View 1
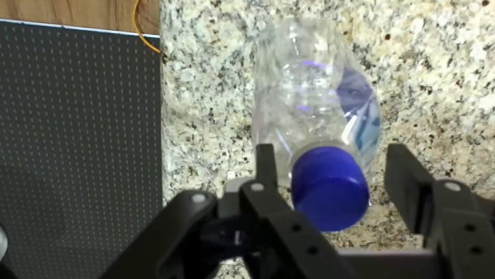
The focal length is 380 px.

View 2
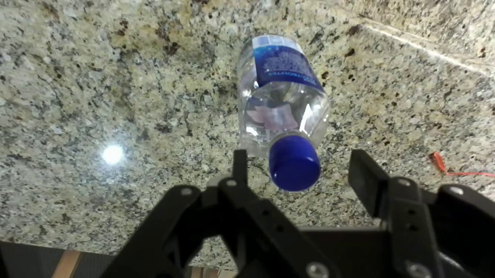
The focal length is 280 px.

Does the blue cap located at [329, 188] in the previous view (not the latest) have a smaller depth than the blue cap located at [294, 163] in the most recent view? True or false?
True
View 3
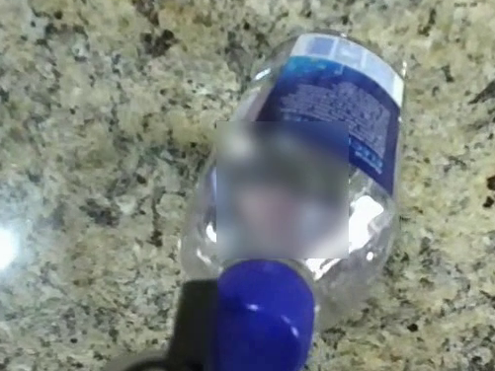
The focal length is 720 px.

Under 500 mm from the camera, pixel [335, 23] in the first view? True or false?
True
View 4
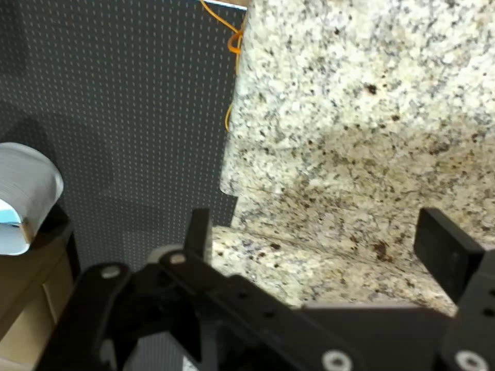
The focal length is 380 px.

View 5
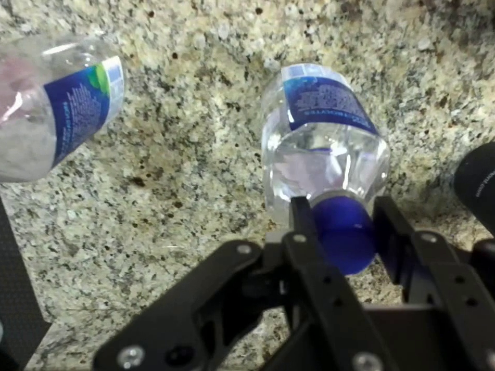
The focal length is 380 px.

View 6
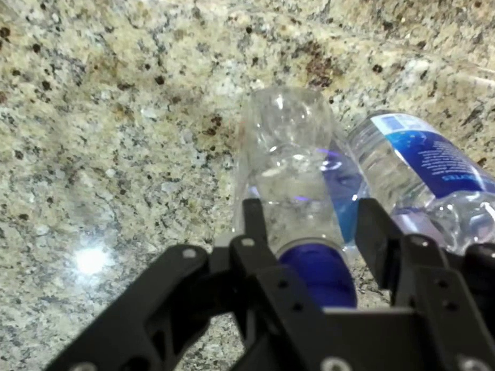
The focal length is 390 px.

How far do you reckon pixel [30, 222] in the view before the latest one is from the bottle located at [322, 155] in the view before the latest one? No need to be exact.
321 mm
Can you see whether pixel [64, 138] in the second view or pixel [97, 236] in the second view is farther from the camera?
Pixel [97, 236] in the second view
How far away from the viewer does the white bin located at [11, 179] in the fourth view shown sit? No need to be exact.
1448 mm
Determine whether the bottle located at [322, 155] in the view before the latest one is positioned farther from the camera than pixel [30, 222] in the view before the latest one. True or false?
False
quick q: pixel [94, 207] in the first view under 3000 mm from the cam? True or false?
True
